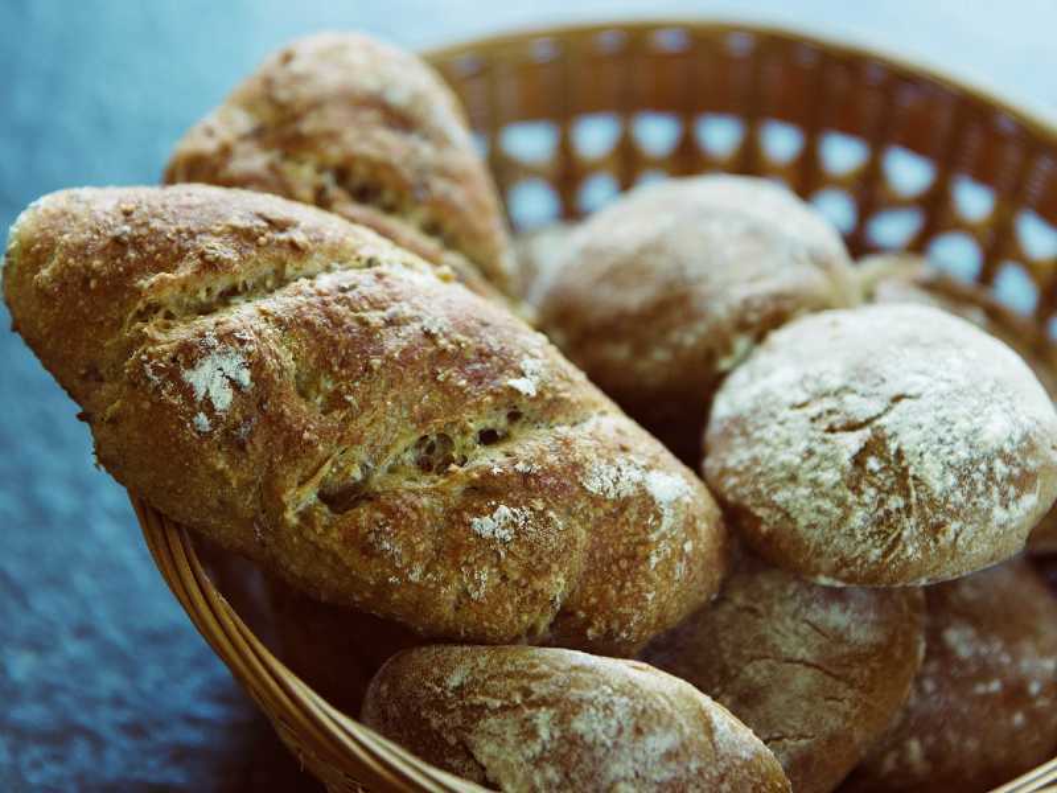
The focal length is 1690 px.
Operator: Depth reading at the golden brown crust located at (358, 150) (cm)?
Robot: 62.3
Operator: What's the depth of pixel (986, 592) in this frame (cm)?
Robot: 61.8
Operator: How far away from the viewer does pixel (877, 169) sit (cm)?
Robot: 76.5
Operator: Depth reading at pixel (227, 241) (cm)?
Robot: 53.5
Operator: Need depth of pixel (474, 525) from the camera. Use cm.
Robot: 52.4
